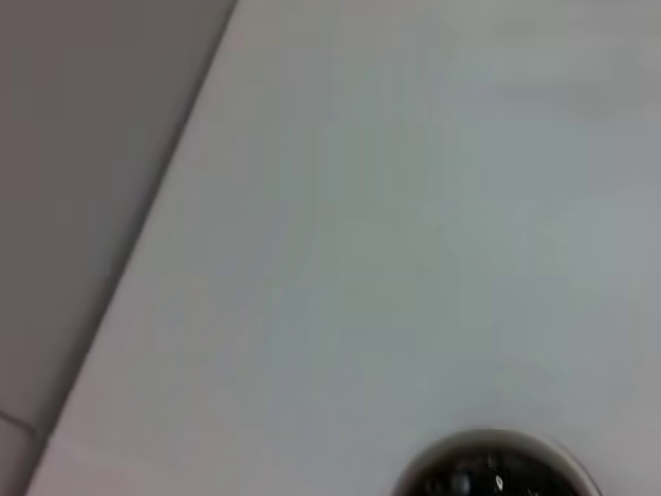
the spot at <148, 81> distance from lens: 0.454 m
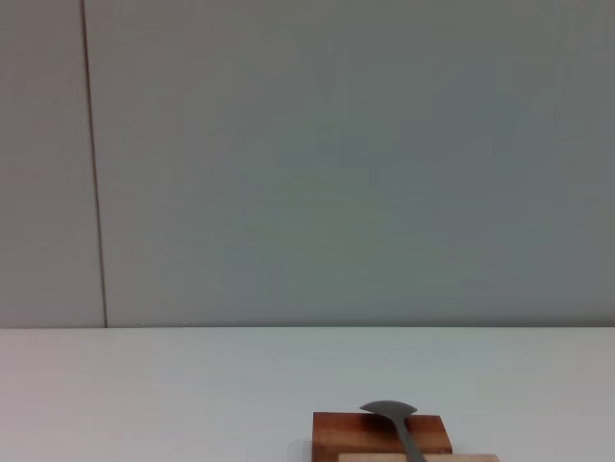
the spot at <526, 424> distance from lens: 0.303 m
